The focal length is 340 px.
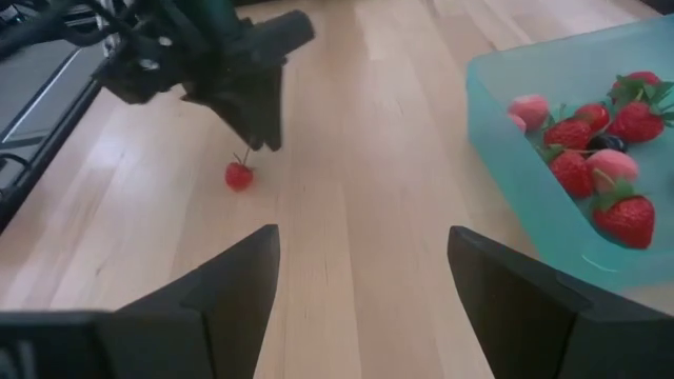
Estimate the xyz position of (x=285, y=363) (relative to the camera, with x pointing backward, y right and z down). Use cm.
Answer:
(-20.9, -3.1, 10.7)

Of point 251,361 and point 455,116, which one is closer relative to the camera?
point 251,361

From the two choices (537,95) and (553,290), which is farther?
(537,95)

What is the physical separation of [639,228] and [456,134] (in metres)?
0.153

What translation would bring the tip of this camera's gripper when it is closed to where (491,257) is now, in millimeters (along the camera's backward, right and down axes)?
(28, 26, -2)

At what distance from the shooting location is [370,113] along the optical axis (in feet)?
1.167

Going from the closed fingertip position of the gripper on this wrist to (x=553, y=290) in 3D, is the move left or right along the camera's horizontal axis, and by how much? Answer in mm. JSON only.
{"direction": "right", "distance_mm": 31}

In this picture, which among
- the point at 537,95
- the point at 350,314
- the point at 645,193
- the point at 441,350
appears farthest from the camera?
the point at 537,95

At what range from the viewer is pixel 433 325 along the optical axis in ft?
0.692

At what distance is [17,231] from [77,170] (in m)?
0.079

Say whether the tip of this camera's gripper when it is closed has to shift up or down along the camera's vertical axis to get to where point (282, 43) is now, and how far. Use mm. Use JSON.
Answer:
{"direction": "up", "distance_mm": 111}

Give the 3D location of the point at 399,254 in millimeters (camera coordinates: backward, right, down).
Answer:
(-248, 45, 48)

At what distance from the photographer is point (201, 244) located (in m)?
0.278

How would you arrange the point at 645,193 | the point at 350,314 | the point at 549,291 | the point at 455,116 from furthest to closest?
the point at 455,116, the point at 645,193, the point at 350,314, the point at 549,291

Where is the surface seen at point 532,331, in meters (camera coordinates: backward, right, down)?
(-0.068, 0.039, 0.029)

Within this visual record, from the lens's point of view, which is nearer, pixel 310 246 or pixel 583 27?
pixel 310 246

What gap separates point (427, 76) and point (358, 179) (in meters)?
0.165

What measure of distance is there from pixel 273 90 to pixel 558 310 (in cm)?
25.6

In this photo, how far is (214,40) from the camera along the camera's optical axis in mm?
242

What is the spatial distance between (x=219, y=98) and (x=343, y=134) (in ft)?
0.400

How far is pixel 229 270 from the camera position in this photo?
0.073 meters

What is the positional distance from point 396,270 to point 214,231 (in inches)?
6.01

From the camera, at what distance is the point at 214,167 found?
337 mm

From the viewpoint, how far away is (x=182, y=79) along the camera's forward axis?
0.248m

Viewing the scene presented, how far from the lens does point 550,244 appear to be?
0.709 feet

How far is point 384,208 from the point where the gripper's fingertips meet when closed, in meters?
0.169

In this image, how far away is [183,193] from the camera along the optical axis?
32.1cm
